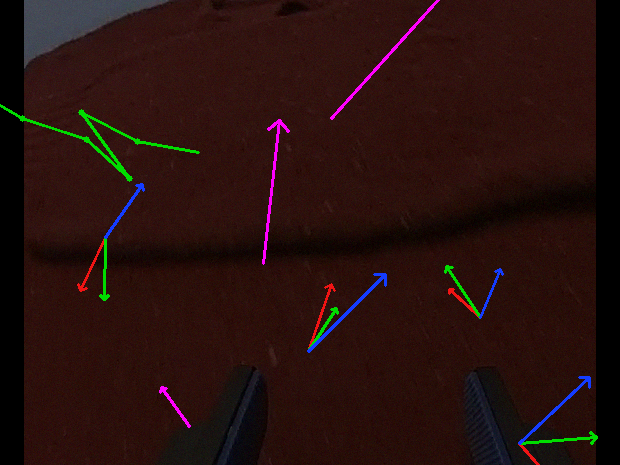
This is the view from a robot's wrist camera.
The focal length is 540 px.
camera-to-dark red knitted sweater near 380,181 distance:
198mm.
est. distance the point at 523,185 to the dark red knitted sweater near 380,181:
52mm.
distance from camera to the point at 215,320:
191mm.
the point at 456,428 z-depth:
147mm.
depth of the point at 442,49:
236mm.
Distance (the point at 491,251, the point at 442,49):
108mm.
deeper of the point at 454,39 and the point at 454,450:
The point at 454,39.
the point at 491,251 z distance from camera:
178mm.
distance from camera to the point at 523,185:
180mm.
